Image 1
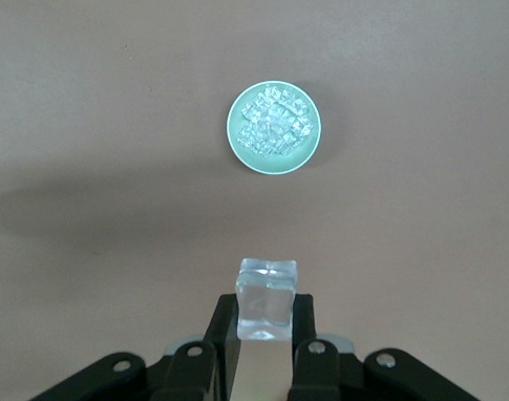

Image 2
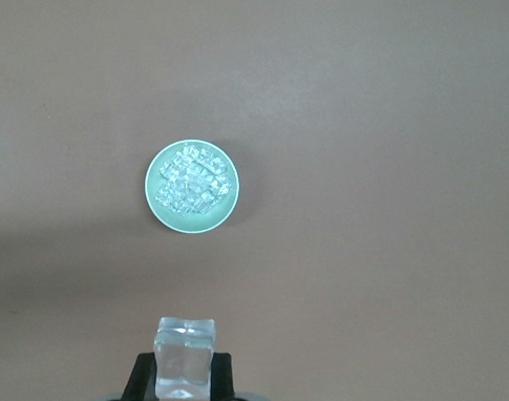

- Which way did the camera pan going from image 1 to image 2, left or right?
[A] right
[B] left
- [A]
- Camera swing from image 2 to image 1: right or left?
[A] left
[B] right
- [A]
